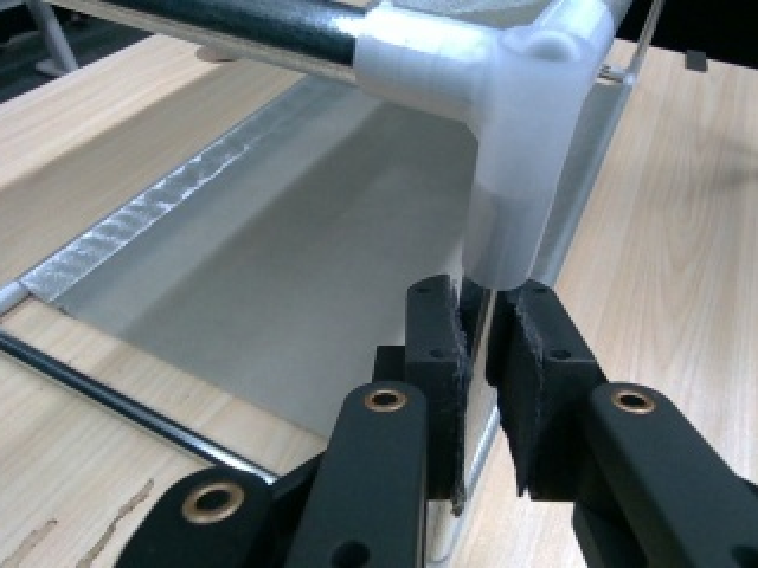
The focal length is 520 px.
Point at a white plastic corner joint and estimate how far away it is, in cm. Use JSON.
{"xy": [503, 79], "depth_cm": 6.9}
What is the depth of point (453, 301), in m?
0.10
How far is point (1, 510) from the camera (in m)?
0.21
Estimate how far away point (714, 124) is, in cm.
45.3
